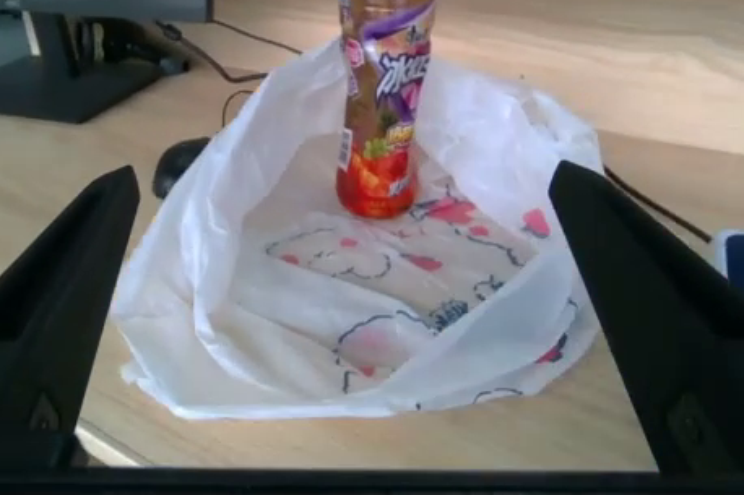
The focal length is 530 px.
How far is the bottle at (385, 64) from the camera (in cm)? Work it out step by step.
Real span ≈ 5.4 cm
Edge pixels: (350, 64), (428, 65)
Span in the image = √((428 - 350)² + (65 - 64)²) = 78 px
Distance = focal length × real span / span in the image = 530 × 5.4 / 78 = 36.7 cm
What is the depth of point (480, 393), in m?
0.257
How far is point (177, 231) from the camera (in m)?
0.332
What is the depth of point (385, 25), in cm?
34.3
